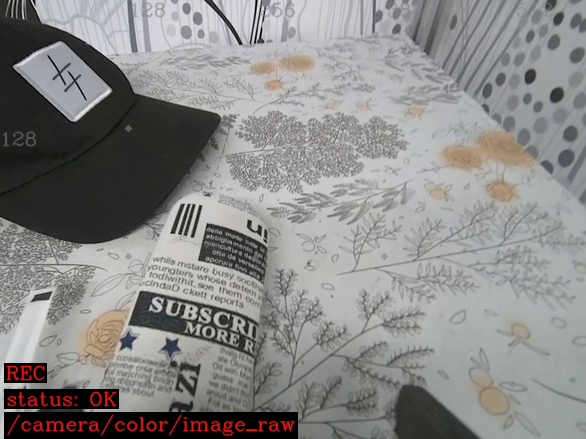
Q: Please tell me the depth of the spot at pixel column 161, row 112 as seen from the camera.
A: 25.8 cm
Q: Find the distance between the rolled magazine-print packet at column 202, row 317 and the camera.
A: 14.7 cm
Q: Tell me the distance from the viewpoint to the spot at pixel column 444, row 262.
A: 22.1 cm
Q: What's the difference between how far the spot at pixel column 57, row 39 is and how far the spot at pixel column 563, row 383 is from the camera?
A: 4.7 cm
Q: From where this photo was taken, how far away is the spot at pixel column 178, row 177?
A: 21.8 cm
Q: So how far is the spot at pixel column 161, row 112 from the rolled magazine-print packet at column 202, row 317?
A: 17.6 cm
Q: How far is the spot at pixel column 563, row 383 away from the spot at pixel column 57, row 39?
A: 36.0 cm
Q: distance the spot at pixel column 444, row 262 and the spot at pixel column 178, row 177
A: 17.1 cm
